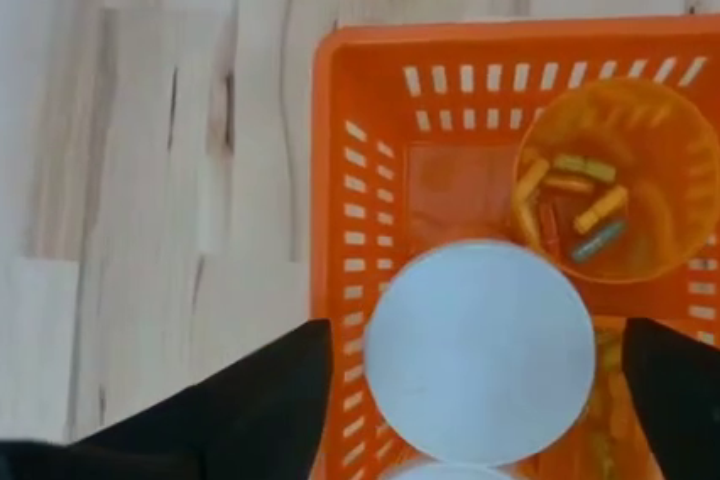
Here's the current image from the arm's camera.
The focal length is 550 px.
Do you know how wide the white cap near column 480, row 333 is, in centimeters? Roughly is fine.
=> It measures about 4 centimeters.
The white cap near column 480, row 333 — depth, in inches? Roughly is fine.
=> 4 inches from the camera.
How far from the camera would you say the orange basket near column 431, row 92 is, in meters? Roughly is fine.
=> It's roughly 0.14 meters from the lens.
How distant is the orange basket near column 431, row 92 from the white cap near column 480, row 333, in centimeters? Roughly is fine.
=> roughly 7 centimeters
